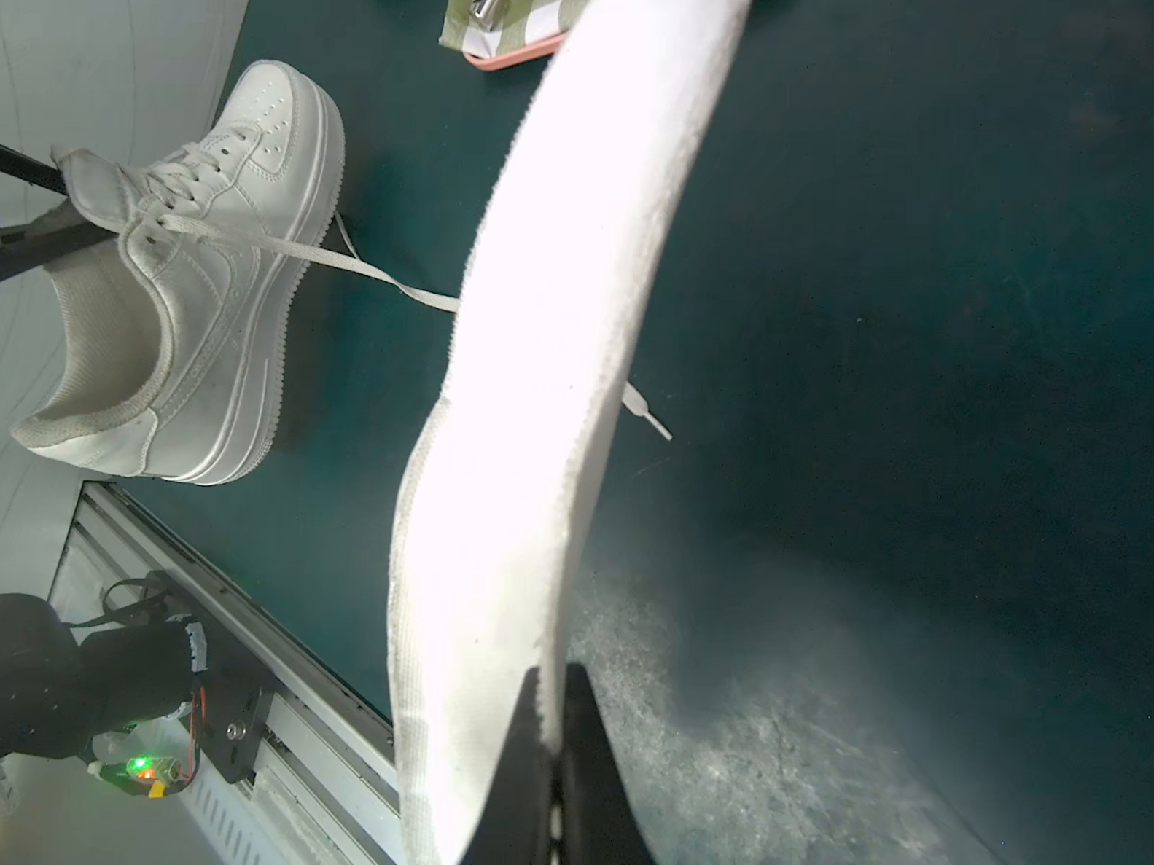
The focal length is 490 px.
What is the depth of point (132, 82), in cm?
48.8
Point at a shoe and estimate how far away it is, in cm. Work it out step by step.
Location: (176, 304)
Opposite edges: (117, 474), (209, 132)
Apparent size = sqrt((209 - 117)**2 + (474 - 132)**2) = 354 px
True size ~ 19.8 cm
Depth = focal length * true size / apparent size = 490 * 19.8 / 354 = 27.4 cm
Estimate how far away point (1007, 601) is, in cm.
16.7
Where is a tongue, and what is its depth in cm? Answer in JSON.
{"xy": [103, 192], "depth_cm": 24.8}
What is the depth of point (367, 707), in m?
0.300
